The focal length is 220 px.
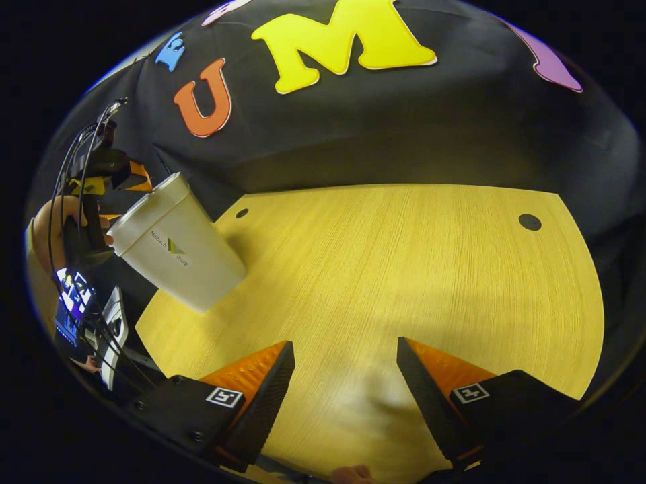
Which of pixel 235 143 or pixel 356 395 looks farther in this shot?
pixel 235 143

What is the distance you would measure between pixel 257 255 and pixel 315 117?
386 millimetres

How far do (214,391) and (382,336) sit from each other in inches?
9.40

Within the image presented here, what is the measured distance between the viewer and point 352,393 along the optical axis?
0.205 metres

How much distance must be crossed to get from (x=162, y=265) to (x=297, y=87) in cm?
49.3

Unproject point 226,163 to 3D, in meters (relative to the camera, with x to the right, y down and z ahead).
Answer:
(-0.332, -0.302, 0.639)

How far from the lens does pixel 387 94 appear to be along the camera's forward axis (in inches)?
12.15

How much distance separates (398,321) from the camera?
26.3cm

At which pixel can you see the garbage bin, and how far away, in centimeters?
[178,245], 33.7 centimeters

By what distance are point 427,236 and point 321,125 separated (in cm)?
35.9

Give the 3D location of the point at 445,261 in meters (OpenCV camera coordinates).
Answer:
(0.193, 0.035, 0.304)

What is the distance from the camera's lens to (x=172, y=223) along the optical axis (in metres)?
0.315

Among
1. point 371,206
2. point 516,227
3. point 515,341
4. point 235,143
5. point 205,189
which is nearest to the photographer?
point 515,341

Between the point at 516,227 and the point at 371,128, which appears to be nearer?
the point at 516,227

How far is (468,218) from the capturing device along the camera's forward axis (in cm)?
34.8

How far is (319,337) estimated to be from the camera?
0.945 feet

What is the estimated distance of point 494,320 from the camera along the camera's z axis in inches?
7.82

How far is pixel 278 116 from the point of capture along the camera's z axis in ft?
1.450
